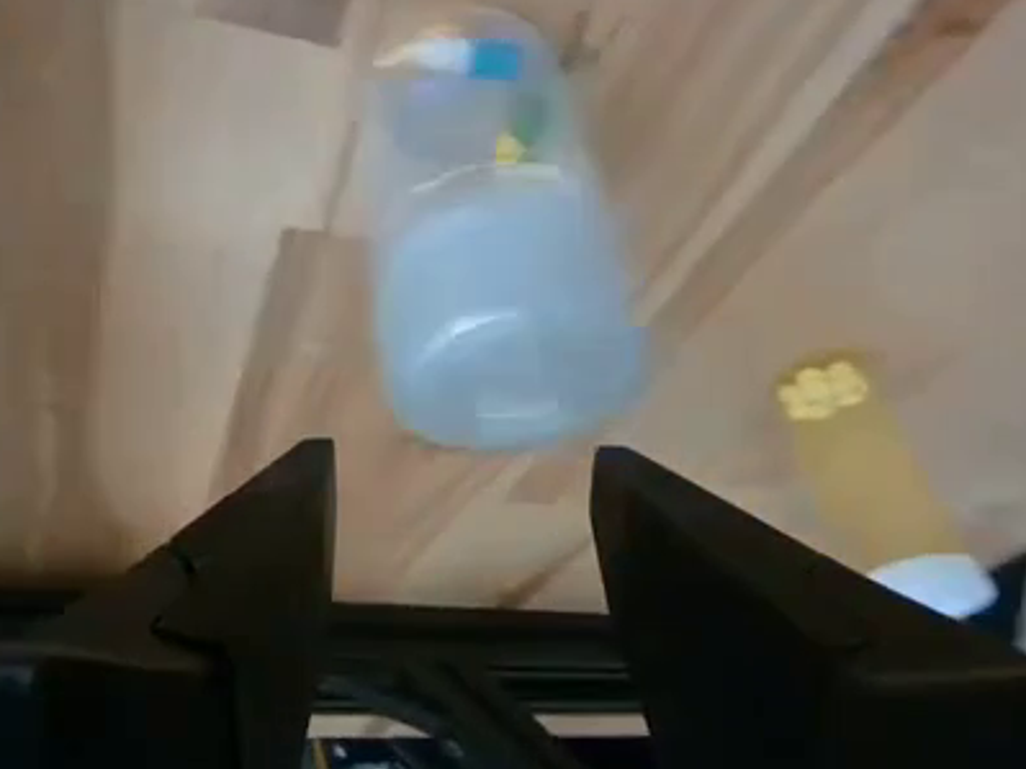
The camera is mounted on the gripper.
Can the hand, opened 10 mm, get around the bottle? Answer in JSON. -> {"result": false}
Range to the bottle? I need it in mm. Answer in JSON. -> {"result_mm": 97}
